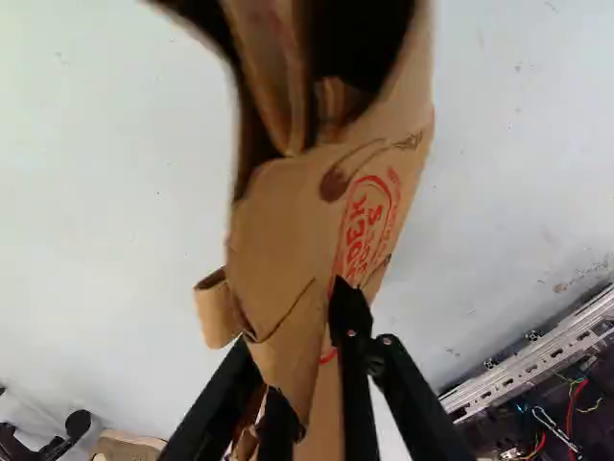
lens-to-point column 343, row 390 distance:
97 mm.
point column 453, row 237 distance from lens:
395 mm.
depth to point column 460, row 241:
397 mm.
